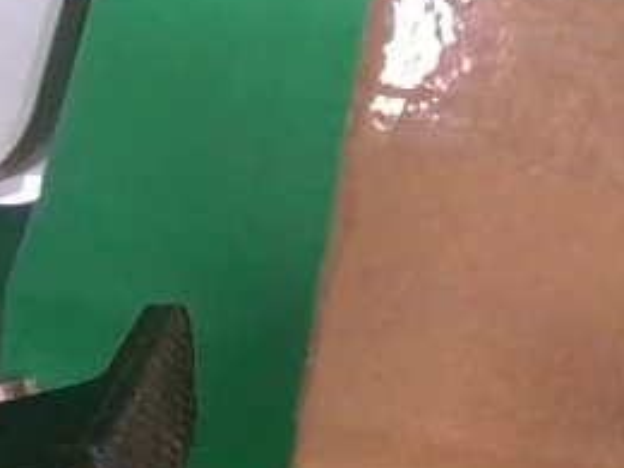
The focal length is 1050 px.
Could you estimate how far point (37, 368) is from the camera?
1.386 ft

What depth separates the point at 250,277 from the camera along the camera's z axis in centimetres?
40.1

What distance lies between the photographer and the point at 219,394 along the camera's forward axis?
402 millimetres

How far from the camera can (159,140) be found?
412mm

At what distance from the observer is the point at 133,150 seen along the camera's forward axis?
0.41 m

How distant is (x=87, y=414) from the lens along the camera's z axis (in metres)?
0.12

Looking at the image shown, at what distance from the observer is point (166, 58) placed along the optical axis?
0.41 meters

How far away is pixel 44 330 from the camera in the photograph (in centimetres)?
42.3

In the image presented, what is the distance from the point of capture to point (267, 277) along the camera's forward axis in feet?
1.31
